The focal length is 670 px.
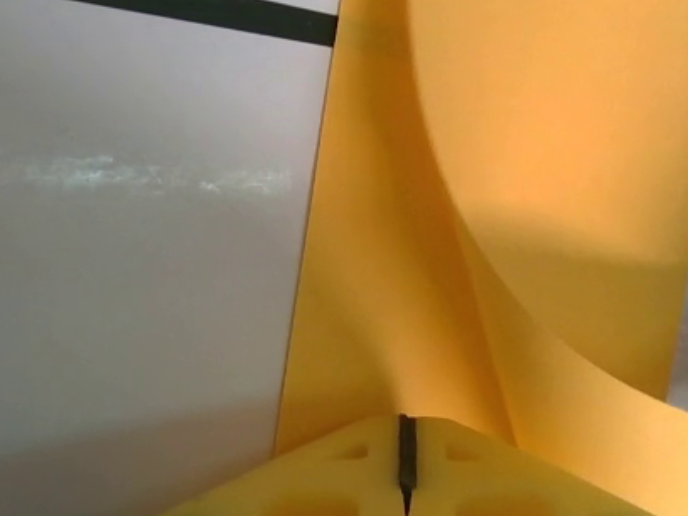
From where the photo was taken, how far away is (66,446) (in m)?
0.072

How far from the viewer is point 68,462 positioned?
0.236ft

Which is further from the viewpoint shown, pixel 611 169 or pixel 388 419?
pixel 611 169

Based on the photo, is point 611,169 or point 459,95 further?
point 611,169

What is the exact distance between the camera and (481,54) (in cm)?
9.7

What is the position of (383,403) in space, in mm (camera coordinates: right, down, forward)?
(6, 20, 96)

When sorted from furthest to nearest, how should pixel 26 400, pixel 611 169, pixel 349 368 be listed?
pixel 611 169, pixel 349 368, pixel 26 400

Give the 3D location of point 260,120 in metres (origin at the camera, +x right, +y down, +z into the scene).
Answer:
(-0.010, -0.016, 0.078)

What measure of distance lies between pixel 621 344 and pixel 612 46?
5.9 cm

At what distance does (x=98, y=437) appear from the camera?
0.073m

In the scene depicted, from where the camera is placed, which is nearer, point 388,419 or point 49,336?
point 49,336

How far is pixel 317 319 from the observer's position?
0.287 feet

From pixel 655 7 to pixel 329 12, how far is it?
78mm

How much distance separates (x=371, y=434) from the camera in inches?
3.39

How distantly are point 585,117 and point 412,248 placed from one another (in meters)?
0.046

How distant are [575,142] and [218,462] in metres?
0.078

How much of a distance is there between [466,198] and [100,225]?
2.05 inches

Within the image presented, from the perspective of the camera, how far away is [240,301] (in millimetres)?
81

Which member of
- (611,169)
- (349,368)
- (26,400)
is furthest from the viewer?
(611,169)

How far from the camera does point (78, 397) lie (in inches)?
2.82

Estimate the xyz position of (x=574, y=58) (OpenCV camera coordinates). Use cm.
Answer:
(4.0, -3.5, 11.0)

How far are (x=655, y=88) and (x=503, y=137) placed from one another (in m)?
0.047

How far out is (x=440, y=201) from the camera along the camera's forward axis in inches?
3.77
